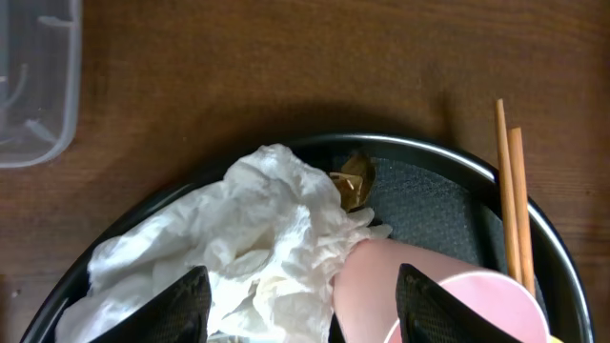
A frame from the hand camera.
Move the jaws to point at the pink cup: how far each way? 0.073 m right / 0.025 m down.
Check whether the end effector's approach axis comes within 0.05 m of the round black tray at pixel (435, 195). No.
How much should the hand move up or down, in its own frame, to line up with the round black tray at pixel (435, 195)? 0.031 m down.
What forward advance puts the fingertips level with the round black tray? 0.105 m.
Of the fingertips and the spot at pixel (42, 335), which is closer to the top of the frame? The fingertips.
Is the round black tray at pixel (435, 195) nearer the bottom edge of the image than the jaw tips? No.
